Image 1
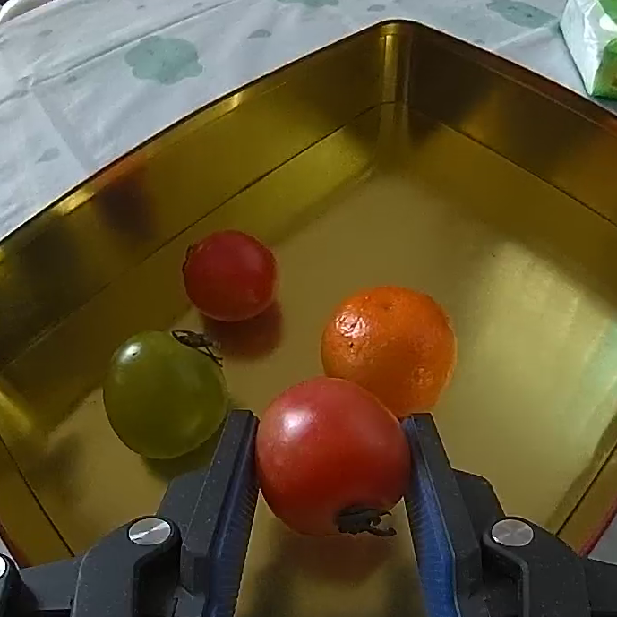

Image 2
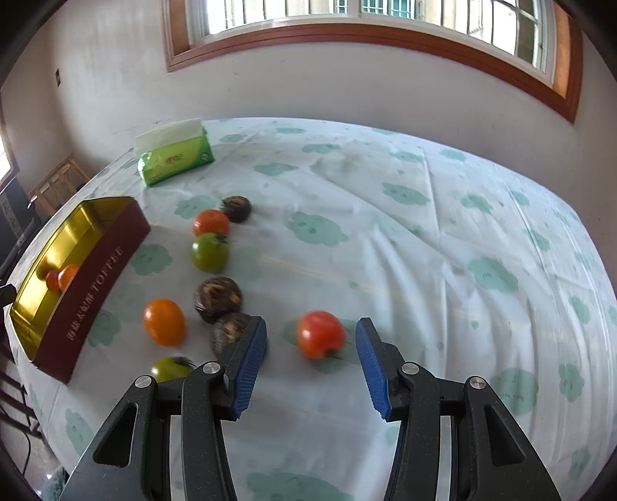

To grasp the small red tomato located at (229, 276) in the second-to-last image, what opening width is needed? around 1.2 inches
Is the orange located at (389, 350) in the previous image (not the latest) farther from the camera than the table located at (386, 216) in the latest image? no
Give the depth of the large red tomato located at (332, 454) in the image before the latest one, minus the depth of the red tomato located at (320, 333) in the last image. -1.7 inches
